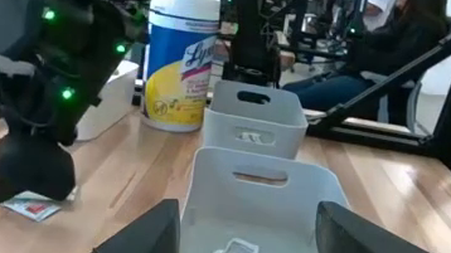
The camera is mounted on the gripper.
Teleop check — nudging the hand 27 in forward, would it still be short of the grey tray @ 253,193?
No.
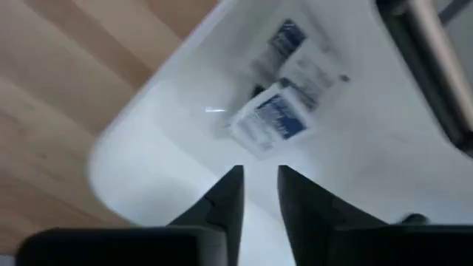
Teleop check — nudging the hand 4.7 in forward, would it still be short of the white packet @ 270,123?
No.
